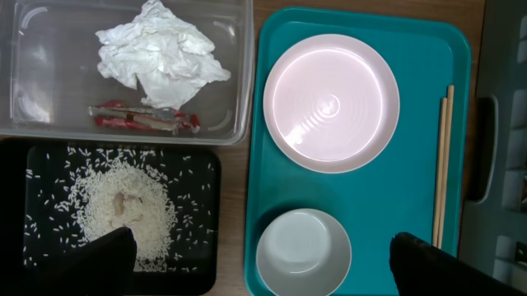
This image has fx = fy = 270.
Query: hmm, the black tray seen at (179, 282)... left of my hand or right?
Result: Left
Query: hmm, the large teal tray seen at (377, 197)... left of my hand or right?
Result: Right
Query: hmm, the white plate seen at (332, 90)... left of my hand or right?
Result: Right
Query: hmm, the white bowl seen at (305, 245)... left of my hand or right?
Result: Right
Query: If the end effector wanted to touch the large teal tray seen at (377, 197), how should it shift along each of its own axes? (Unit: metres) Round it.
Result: Right 0.16 metres; down 0.16 metres; forward 0.25 metres
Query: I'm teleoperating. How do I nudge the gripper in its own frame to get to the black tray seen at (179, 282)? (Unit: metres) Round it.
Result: Left 0.12 metres; down 0.25 metres; forward 0.18 metres
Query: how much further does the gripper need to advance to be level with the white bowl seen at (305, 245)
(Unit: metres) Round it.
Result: Roughly 0.21 metres
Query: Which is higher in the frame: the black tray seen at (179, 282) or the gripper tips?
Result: The gripper tips
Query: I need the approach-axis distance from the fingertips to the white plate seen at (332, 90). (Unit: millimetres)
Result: Roughly 304 millimetres
